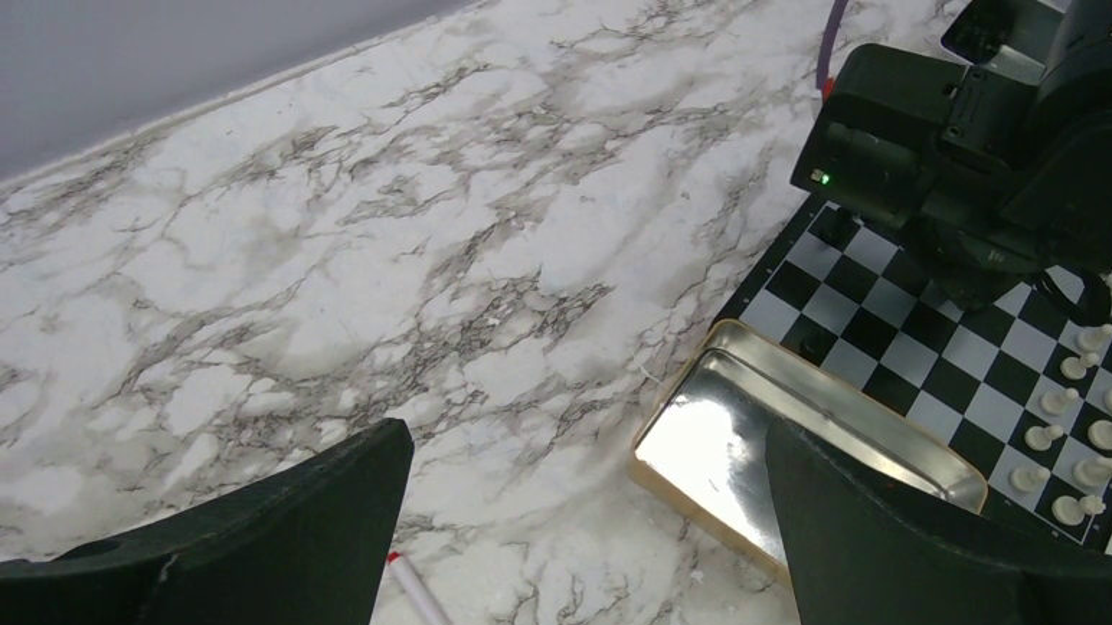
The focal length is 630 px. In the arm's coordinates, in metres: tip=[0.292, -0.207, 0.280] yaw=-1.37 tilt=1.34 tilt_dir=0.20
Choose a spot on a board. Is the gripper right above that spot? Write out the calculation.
Board: pixel (837, 295)
Where the gripper would land: (589, 577)
Offset right in the image ≈ 0.177 m
Offset up in the image ≈ 0.191 m
Image right, in the arm's axes = (cos(yaw), sin(yaw)) = (cos(-1.37), sin(-1.37)) = (0.199, -0.980)
Image up, in the arm's axes = (-sin(yaw), cos(yaw)) = (0.980, 0.199)
Move = offset right · image right + offset up · image up = 0.177 · (0.199, -0.980) + 0.191 · (0.980, 0.199) = (0.222, -0.135) m
Goal = tip + move = (0.292, -0.207) + (0.222, -0.135) = (0.514, -0.342) m
Length of the move = √(0.222² + (-0.135)²) = 0.260 m
Lined up (within 0.02 m)? 0.260 ≥ 0.02, so no
